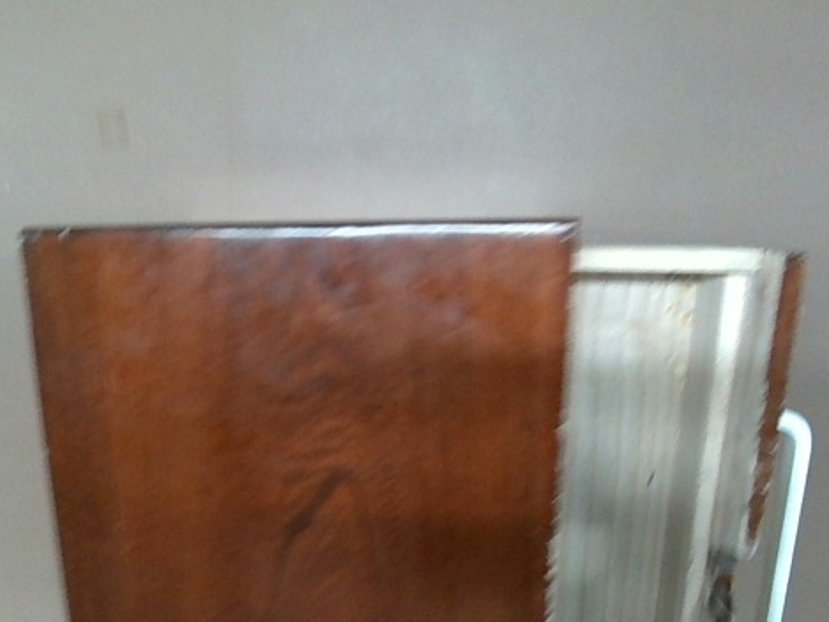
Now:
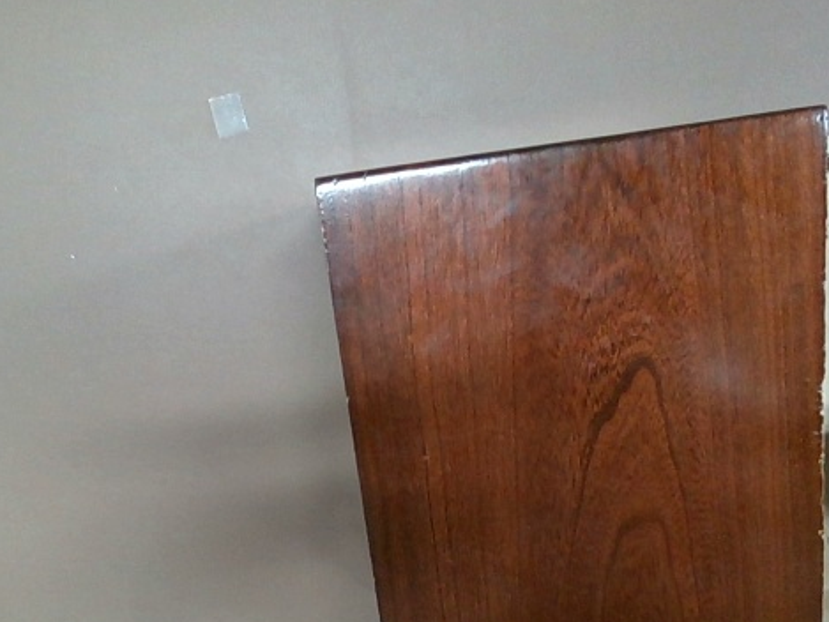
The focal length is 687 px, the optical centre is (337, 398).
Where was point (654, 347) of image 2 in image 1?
[358, 461]
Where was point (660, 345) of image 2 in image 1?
[364, 461]
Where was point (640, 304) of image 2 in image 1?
[344, 413]
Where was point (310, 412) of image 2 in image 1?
hidden
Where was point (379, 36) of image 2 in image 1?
[266, 58]
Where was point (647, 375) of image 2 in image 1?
[349, 490]
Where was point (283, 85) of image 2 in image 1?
[168, 101]
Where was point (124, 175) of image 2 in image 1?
[16, 173]
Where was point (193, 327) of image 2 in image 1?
hidden
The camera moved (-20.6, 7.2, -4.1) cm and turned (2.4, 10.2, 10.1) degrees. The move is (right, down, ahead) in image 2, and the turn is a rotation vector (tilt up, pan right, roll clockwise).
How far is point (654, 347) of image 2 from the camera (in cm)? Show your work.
In image 1: (358, 461)
Lens distortion: small
Corrected for the turn = (358, 461) rotated by (-2.4, -10.2, -10.1) degrees = (249, 497)
Disparity in x = 249 - 654 = -405 px
Pixels from centre = 249 - 337 = -88 px
Depth = (focal length · move right - pixels from centre · move ahead) / disparity = (687 · (-20.6) - (-88) · (-4.1)) / (-405) = (-14152.2 - 360.8) / (-405) = -14513 / (-405) = 35.8 cm
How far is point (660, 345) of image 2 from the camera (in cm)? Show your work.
In image 1: (364, 461)
Lens distortion: small
Corrected for the turn = (364, 461) rotated by (-2.4, -10.2, -10.1) degrees = (255, 496)
Disparity in x = 255 - 660 = -405 px
Pixels from centre = 255 - 337 = -82 px
Depth = (focal length · move right - pixels from centre · move ahead) / disparity = (687 · (-20.6) - (-82) · (-4.1)) / (-405) = (-14152.2 - 336.2) / (-405) = -14488.4 / (-405) = 35.8 cm
